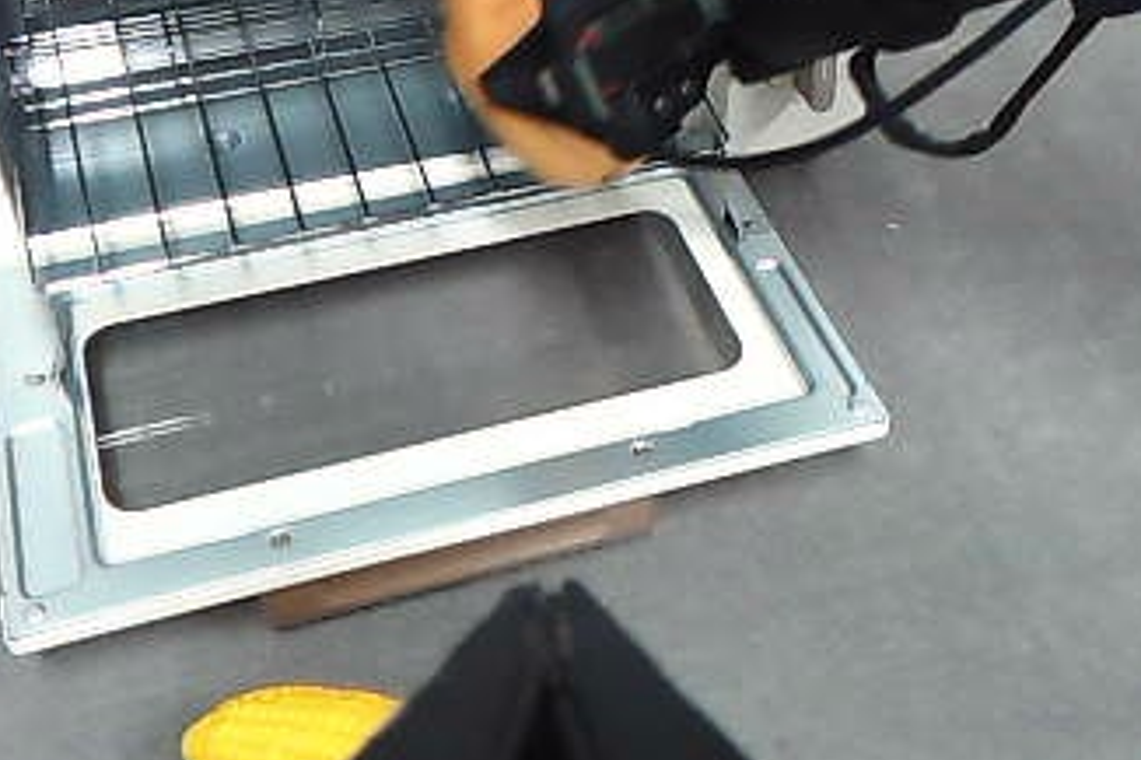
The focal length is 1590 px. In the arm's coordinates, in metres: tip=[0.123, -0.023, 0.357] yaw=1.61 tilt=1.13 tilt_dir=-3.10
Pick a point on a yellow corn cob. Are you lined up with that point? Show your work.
Yellow corn cob: at (264, 747)
Spot straight below the gripper: below the picture
Error right in the picture ≈ -0.081 m
Error up in the picture ≈ 0.167 m
Picture right, in the arm's axes = (cos(yaw), sin(yaw)) = (cos(1.61), sin(1.61)) = (-0.039, 0.999)
Picture up, in the arm's axes = (-sin(yaw), cos(yaw)) = (-0.999, -0.039)
Move = error right × picture right + error up × picture up = -0.081 × (-0.039, 0.999) + 0.167 × (-0.999, -0.039) = (-0.164, -0.087) m
Target = tip + move = (0.123, -0.023) + (-0.164, -0.087) = (-0.041, -0.110) m
Distance to move = √((-0.164)² + (-0.087)²) = 0.186 m
Lined up (within 0.02 m)? 0.186 ≥ 0.02, so no
